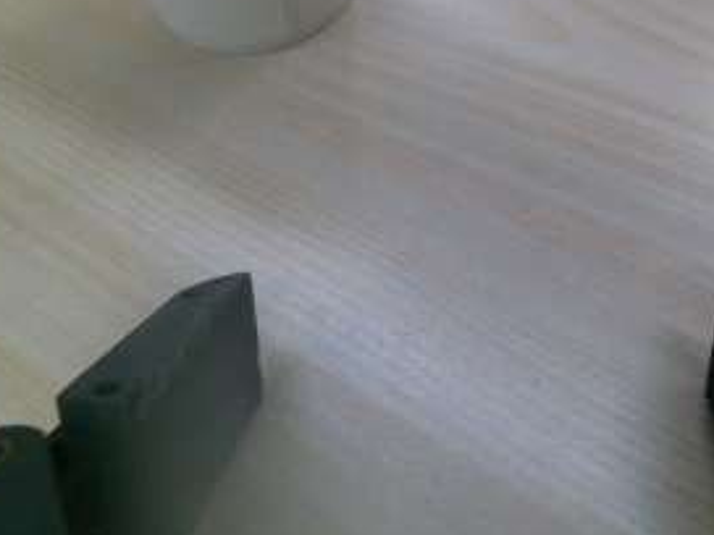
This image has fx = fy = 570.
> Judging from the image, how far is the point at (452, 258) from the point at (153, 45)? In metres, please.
0.10 metres.
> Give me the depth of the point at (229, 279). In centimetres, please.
9 centimetres.
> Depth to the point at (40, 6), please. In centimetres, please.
17 centimetres.
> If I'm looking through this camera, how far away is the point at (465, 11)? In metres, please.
0.16 metres.
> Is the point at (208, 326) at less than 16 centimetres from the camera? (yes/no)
Yes.
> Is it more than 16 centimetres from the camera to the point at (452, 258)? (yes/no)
No.
